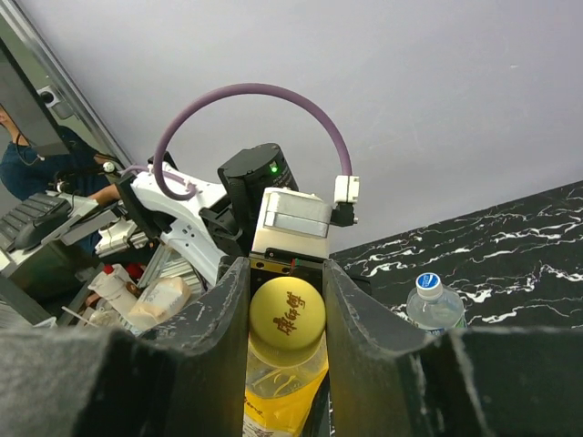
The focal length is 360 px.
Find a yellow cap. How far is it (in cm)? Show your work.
Pixel: (286, 309)
Edge pixels: (287, 277), (287, 366)
Size in the image = 366 − 277 = 89 px
Real size ≈ 3.2 cm
Depth = focal length × real size ÷ size in the image = 360 × 3.2 ÷ 89 = 12.9 cm
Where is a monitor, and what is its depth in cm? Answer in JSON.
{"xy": [21, 100], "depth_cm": 64.4}
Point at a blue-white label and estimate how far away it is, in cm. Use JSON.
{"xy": [428, 279], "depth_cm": 44.7}
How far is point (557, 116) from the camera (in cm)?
72.4
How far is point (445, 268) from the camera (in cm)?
70.8
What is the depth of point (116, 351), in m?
0.038
